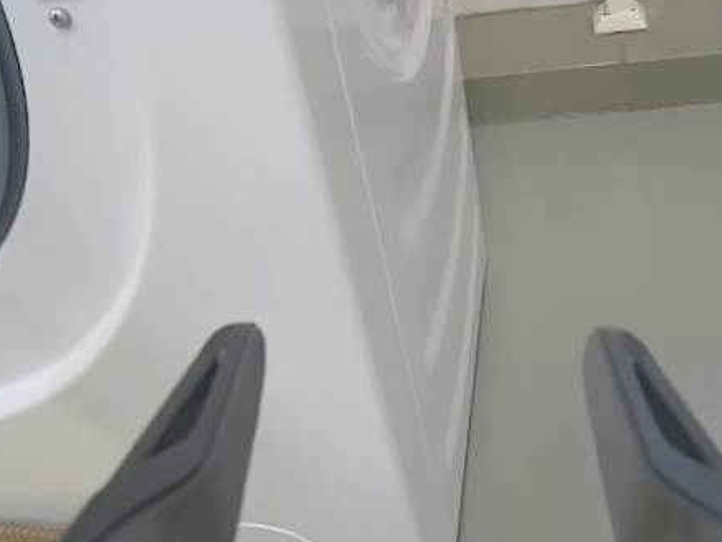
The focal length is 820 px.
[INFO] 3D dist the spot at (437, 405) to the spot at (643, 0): 85 centimetres.
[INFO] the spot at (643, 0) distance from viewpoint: 114 centimetres.
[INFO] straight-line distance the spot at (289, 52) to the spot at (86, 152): 12 centimetres.
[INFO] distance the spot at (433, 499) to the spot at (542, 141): 63 centimetres.
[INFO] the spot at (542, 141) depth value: 103 centimetres.
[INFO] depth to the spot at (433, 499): 52 centimetres.
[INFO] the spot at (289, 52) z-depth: 31 centimetres.
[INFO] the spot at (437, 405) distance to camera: 54 centimetres.
